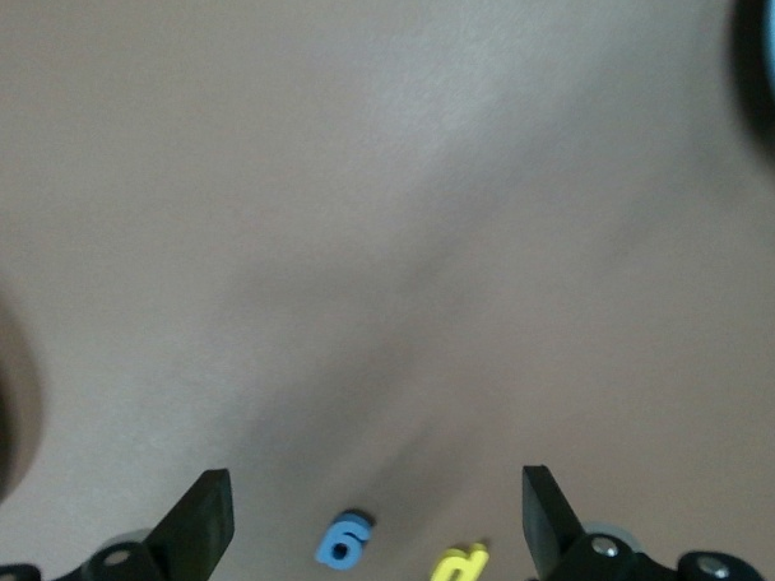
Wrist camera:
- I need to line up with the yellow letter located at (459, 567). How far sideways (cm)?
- right 4 cm
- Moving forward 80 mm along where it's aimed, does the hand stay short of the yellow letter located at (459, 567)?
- yes
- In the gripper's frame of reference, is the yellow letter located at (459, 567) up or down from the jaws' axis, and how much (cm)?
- down 12 cm
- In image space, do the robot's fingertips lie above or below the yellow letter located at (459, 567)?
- above
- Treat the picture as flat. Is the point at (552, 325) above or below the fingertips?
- above
